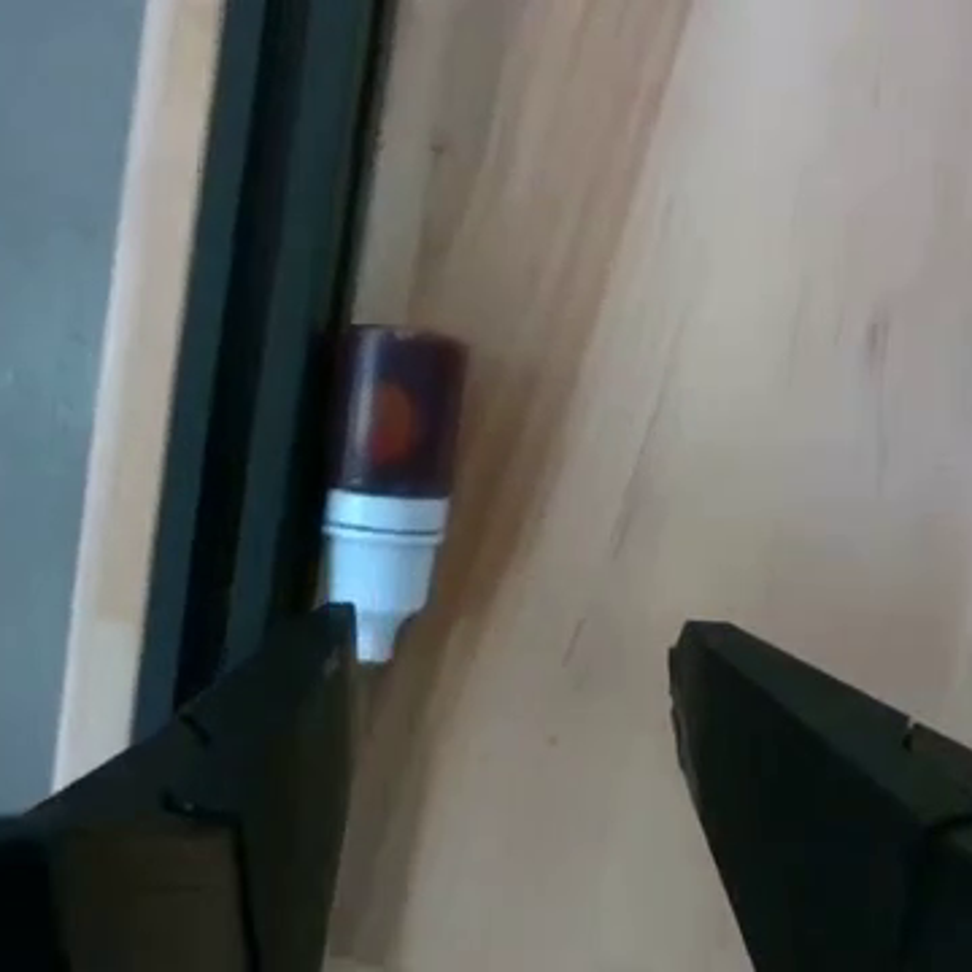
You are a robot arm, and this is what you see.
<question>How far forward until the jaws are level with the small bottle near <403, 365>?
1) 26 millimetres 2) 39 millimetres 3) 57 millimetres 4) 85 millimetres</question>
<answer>1) 26 millimetres</answer>
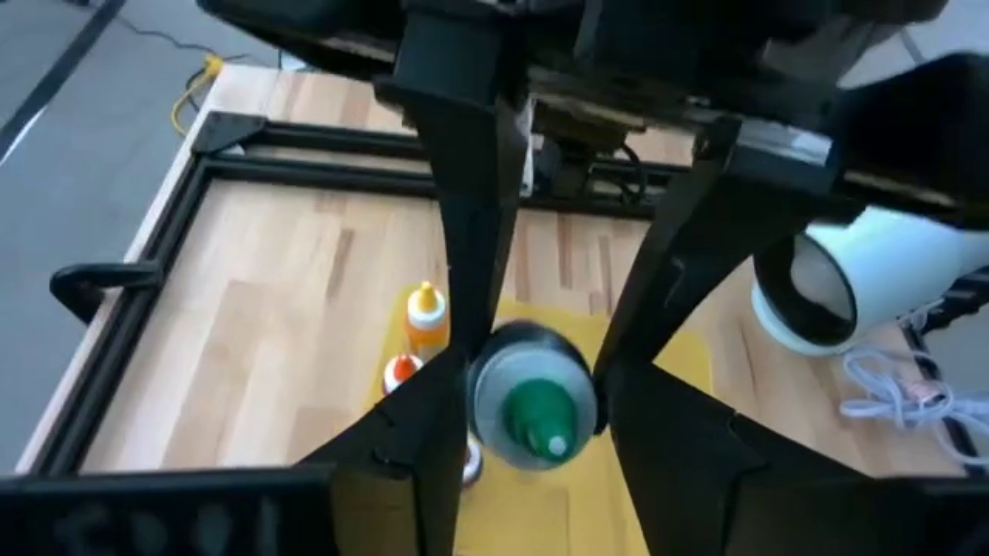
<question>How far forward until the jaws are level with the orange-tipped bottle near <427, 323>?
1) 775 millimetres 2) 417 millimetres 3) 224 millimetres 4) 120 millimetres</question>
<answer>3) 224 millimetres</answer>
